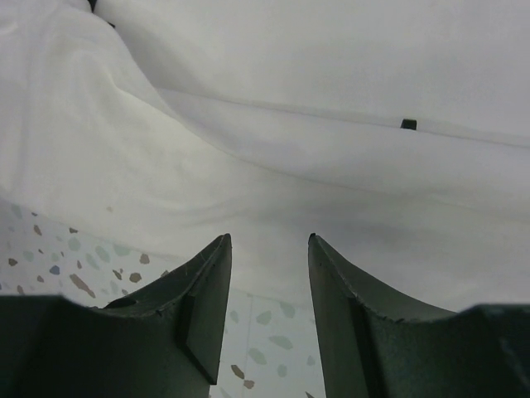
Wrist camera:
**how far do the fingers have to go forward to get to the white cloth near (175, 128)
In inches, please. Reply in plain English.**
About 3 in.

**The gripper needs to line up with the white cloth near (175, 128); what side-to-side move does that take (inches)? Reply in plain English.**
2 in to the left.

